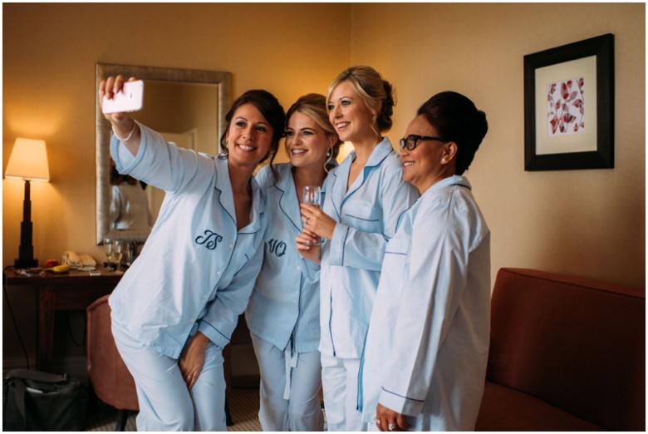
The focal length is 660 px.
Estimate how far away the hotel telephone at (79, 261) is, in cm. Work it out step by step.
Opposite edges: (61, 257), (96, 264)
Physical size across the view ≈ 22.0 cm
Size in the image = √((96 − 61)² + (264 − 257)²) = 36 px
Distance = focal length × physical size / size in the image = 660 × 22.0 / 36 = 403.3 cm
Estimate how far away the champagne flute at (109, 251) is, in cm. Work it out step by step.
Opposite edges: (106, 238), (109, 268)
Physical size across the view ≈ 19.3 cm
Size in the image = √((109 − 106)² + (268 − 238)²) = 30 px
Distance = focal length × physical size / size in the image = 660 × 19.3 / 30 = 424.6 cm
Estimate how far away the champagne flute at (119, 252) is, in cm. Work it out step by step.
Opposite edges: (118, 240), (119, 267)
Physical size across the view ≈ 17.0 cm
Size in the image = √((119 − 118)² + (267 − 240)²) = 27 px
Distance = focal length × physical size / size in the image = 660 × 17.0 / 27 = 415.6 cm
